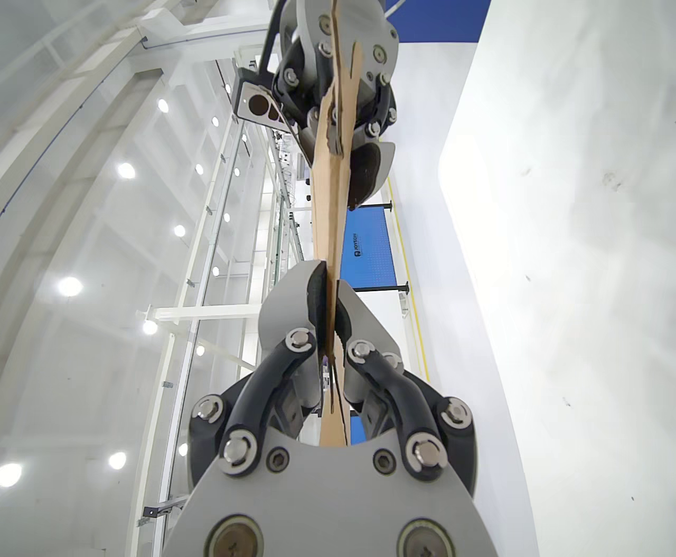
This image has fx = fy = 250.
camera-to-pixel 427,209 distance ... 2.41 m
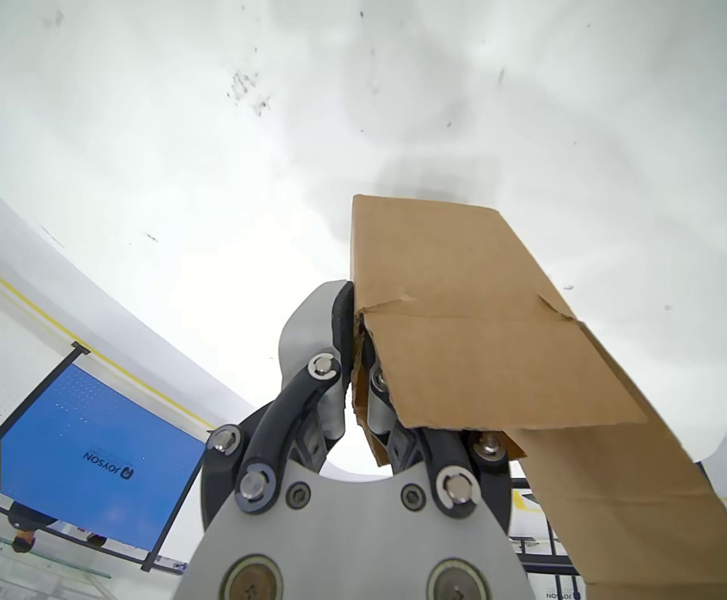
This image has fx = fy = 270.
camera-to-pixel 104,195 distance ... 0.22 m
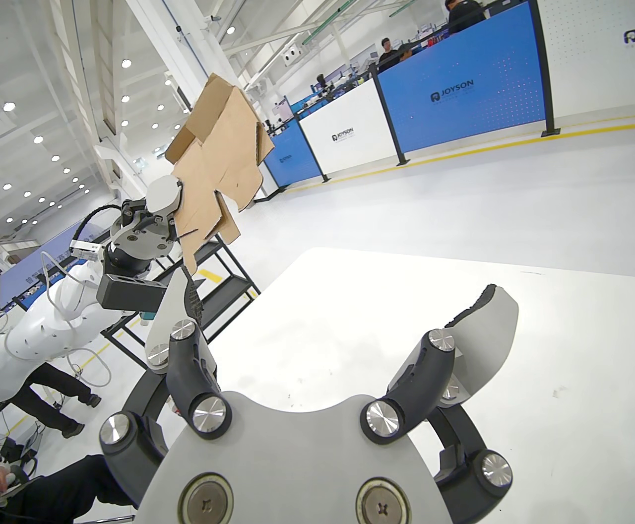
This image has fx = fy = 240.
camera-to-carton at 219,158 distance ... 0.23 m
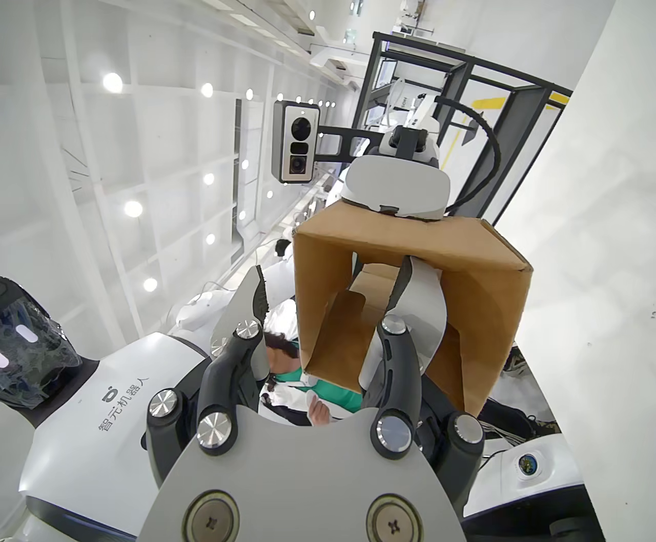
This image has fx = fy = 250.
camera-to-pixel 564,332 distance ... 0.29 m
